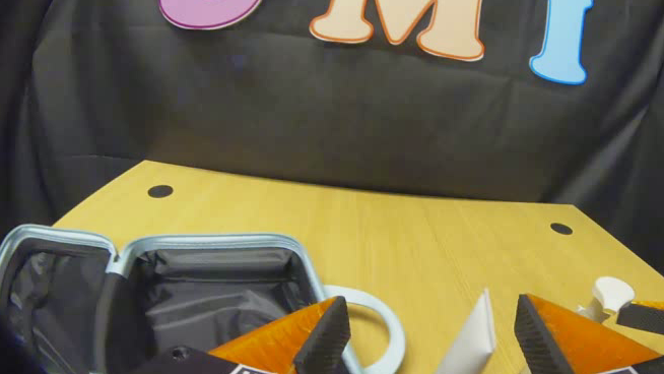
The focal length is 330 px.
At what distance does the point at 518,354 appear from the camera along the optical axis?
0.29 m

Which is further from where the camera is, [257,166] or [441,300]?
[257,166]

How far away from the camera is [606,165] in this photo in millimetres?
612

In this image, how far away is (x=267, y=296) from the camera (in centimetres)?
37.0

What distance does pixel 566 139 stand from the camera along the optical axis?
1.957 ft

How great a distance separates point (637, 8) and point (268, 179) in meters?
1.01

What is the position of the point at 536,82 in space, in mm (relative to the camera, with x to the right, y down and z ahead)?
(413, -249, 542)

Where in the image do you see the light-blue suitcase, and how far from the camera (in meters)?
[194,239], 0.368 meters

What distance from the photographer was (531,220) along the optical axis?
0.63 metres

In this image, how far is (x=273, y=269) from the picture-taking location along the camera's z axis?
38.9 cm

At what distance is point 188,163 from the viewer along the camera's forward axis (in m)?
0.69

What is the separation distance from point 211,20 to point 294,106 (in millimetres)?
260

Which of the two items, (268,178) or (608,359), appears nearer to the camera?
(608,359)

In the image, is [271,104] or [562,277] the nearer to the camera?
[562,277]

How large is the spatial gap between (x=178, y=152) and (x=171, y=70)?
20.2 cm

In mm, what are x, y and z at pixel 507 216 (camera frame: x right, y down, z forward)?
(378, 81, 633)

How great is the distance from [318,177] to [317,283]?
370 millimetres

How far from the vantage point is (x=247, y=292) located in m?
0.37

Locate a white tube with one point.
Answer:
(464,354)
